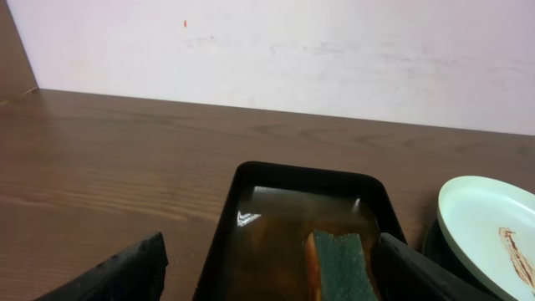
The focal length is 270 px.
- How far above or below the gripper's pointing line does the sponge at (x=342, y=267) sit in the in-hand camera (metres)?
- Down 0.128 metres
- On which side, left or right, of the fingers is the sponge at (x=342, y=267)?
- Right
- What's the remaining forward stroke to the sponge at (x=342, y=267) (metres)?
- 0.102 metres
